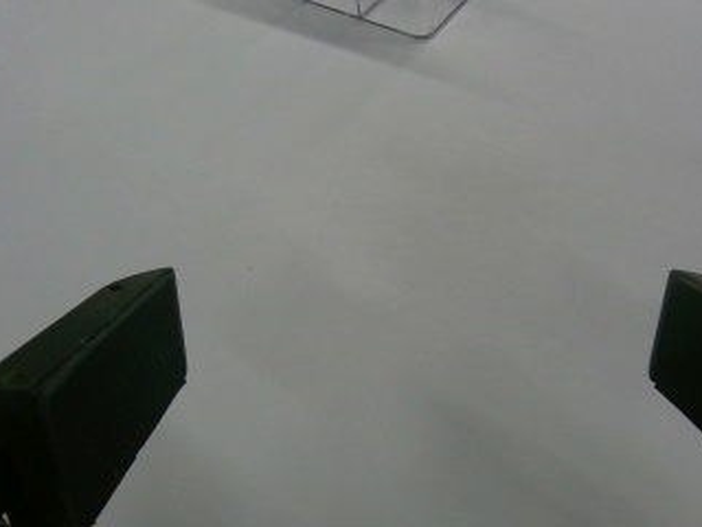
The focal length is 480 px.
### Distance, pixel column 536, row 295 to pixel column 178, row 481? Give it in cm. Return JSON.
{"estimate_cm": 13.8}

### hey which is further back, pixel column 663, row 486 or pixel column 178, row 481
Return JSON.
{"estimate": "pixel column 178, row 481"}

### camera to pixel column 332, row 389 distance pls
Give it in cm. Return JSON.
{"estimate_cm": 16.5}

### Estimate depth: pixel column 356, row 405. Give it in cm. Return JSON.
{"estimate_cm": 16.1}

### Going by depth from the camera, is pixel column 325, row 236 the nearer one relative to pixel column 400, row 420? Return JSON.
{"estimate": false}

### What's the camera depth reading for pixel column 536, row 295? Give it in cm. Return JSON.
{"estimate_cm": 17.0}

